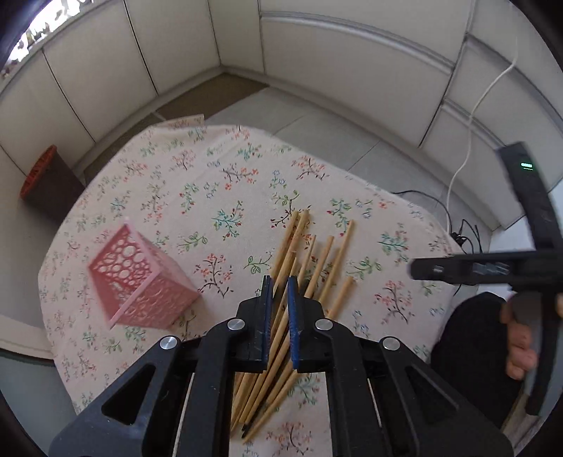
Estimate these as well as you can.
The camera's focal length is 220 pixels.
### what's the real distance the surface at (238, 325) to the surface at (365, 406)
0.05 m

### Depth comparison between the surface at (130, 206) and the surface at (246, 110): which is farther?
The surface at (246, 110)

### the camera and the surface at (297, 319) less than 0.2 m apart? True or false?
True

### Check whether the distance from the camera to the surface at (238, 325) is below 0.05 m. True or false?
False

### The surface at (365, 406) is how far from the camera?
0.04 m

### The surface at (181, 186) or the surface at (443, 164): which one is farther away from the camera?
The surface at (443, 164)

